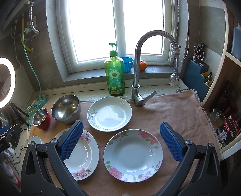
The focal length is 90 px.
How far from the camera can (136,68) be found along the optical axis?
34.6cm

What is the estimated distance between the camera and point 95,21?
16.74 inches

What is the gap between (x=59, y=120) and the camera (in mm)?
289

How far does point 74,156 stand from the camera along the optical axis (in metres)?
0.24

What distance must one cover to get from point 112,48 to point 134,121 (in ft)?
1.06

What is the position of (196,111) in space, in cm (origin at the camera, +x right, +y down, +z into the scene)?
(37.6, 8.2, 34.0)

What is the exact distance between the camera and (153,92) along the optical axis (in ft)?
1.20

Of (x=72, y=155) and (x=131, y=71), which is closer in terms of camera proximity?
(x=72, y=155)

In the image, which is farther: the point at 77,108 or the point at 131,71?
the point at 131,71

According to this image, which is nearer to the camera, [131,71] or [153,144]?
[153,144]

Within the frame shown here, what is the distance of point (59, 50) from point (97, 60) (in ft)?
0.92

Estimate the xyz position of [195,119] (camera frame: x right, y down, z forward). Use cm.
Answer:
(34.1, 11.3, 31.5)

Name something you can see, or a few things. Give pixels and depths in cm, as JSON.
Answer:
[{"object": "tap", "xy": [138, 60], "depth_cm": 32.2}, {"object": "green soap bottle", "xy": [115, 77], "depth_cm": 43.2}]

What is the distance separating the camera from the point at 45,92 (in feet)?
1.79

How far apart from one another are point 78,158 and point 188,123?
452 millimetres

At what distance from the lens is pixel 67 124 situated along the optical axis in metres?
0.33

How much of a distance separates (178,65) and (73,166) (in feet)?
1.84

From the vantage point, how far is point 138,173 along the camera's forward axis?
19.4 cm
